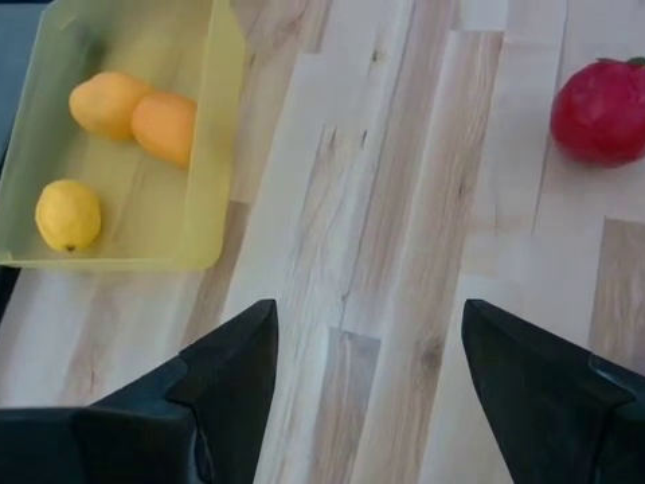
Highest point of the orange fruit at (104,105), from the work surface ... 55 mm
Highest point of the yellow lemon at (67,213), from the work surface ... 45 mm
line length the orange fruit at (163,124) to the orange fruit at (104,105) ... 71 mm
